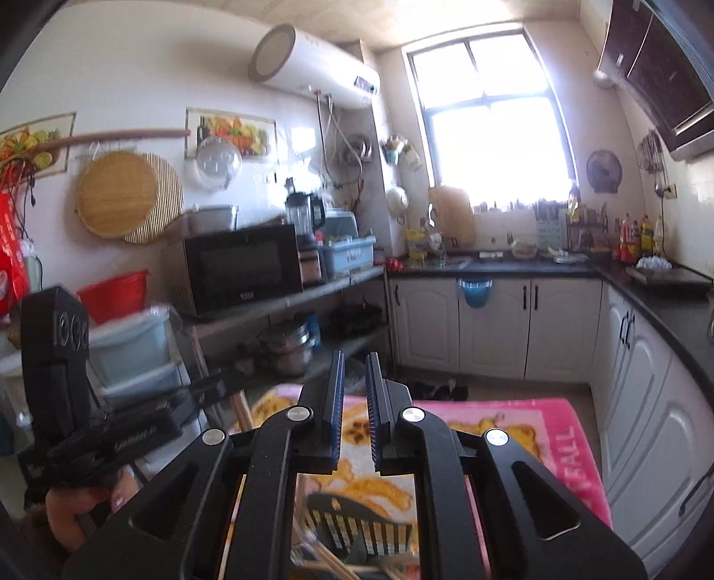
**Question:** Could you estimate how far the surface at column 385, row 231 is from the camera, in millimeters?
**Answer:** 1888 mm

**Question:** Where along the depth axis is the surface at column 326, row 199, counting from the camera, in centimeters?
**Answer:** 169.2 cm

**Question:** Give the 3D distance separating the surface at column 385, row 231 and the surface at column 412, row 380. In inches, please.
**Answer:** 40.7 in

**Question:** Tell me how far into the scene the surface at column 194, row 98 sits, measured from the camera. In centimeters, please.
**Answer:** 94.4 cm

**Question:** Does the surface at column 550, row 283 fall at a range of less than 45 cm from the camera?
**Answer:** No

